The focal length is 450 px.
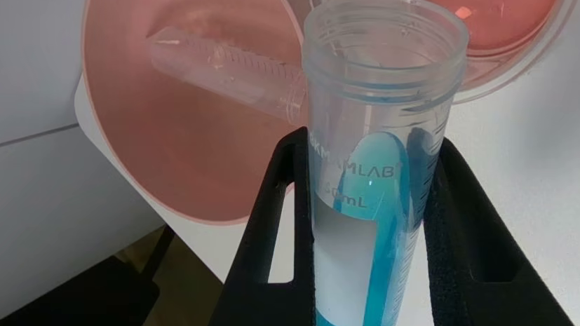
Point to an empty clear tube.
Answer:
(226, 71)

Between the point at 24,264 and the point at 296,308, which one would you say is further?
the point at 24,264

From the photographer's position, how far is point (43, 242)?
0.543 metres

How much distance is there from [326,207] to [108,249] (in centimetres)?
67.6

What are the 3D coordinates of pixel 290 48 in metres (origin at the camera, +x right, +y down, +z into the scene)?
(0.001, -0.068, 0.267)

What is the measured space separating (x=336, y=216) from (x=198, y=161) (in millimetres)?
193

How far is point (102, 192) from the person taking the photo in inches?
22.18

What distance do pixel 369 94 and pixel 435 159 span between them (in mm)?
29

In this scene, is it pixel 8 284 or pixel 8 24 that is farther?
pixel 8 284

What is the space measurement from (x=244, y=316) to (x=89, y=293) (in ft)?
3.544

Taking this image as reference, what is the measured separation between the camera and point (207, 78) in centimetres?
26.1

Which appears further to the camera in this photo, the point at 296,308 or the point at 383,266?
the point at 383,266

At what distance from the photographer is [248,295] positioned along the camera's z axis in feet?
0.256

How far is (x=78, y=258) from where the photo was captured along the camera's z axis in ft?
2.145

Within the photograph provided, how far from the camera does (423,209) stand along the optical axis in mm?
111

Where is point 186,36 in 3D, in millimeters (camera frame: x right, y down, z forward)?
(-59, -73, 266)

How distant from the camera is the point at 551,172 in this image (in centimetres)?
22.4

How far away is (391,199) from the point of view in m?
0.103
